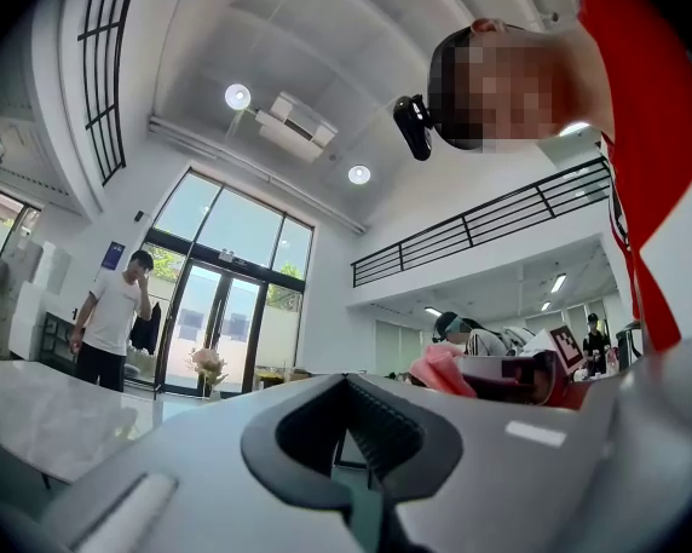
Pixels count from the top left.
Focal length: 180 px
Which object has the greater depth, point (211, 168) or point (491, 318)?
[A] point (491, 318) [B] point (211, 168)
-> [A]
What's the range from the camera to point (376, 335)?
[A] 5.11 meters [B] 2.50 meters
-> [A]
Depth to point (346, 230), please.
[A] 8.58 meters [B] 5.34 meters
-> [B]
